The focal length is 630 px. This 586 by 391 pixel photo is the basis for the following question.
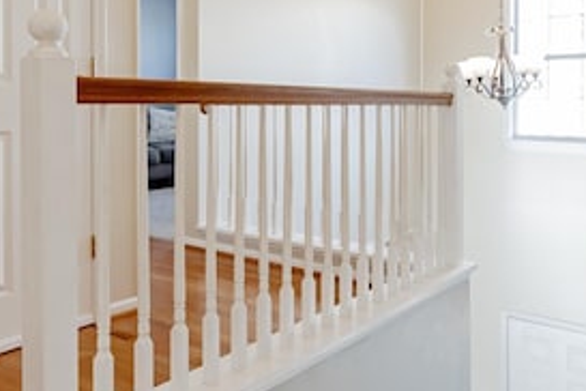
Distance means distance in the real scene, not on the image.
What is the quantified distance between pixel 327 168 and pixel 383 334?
0.71 m

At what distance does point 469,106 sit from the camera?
5849 millimetres

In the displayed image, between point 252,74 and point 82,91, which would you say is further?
point 252,74

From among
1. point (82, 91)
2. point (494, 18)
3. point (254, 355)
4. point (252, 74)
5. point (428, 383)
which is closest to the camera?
point (82, 91)

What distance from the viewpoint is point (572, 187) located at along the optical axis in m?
5.36

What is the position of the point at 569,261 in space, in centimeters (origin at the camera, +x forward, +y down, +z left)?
(533, 50, -226)

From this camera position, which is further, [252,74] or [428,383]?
[252,74]

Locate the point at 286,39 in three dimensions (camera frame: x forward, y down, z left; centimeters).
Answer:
(459, -118, 5)

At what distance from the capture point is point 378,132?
7.62 ft

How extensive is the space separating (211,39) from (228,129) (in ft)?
2.03

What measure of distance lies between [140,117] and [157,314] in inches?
58.1

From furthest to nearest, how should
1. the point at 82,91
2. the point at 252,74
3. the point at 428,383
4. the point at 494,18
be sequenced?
the point at 494,18 > the point at 252,74 > the point at 428,383 > the point at 82,91

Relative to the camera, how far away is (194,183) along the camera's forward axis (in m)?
4.28

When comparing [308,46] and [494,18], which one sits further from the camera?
[494,18]

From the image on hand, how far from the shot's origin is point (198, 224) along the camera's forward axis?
13.1 ft

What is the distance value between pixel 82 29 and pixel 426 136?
153 centimetres

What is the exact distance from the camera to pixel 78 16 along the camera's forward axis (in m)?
2.45

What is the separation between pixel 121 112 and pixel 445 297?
165cm

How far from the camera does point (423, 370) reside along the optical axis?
2713 mm

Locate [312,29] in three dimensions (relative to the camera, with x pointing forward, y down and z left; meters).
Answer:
(4.83, -1.33, -0.15)

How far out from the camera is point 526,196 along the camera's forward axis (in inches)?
219

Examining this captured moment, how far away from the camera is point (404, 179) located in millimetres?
2576

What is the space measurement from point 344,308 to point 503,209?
3829 millimetres
